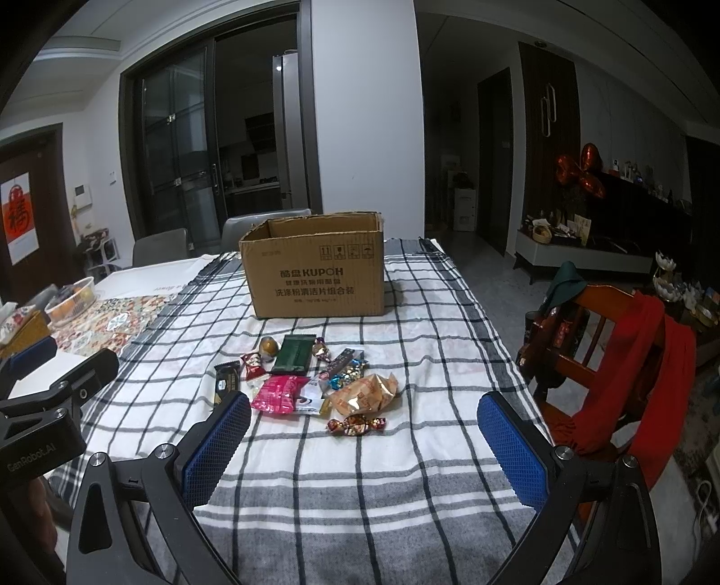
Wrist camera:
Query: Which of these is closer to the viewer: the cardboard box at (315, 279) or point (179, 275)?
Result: the cardboard box at (315, 279)
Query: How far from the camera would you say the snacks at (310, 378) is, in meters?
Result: approximately 0.354 m
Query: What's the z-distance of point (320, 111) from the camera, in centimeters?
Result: approximately 122.7 cm
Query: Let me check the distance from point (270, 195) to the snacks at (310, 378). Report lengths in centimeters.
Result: approximately 349.4 cm
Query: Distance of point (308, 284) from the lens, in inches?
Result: approximately 17.5 in
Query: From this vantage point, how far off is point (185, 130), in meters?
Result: approximately 1.301 m
